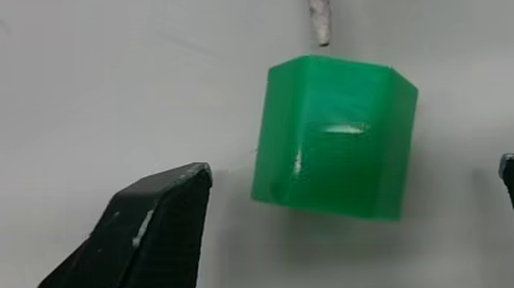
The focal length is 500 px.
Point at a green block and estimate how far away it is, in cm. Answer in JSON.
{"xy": [339, 116], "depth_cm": 9.0}
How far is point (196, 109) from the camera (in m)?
0.115
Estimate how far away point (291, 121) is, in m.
0.090
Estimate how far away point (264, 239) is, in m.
0.111
